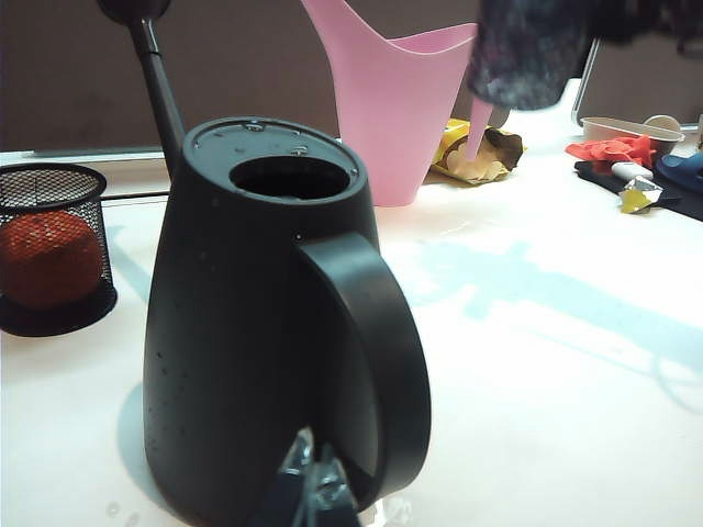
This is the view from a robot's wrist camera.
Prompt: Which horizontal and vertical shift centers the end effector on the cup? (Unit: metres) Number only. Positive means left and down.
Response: -0.113, -0.044

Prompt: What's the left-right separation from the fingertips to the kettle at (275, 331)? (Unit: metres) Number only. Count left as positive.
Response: +0.025

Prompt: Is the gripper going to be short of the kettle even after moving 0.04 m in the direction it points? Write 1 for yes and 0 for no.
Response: 1

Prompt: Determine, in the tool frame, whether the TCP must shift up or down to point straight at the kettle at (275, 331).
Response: down

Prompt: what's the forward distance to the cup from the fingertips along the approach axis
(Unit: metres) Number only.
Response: 0.285

